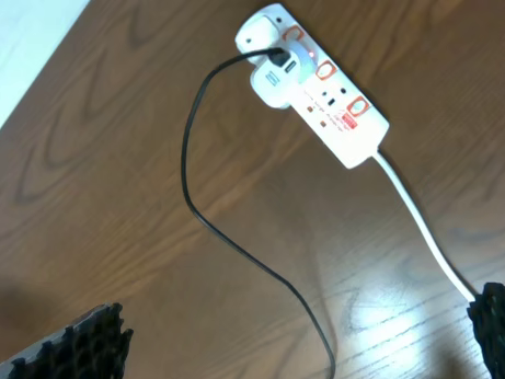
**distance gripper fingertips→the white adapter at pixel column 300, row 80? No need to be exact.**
around 32 centimetres

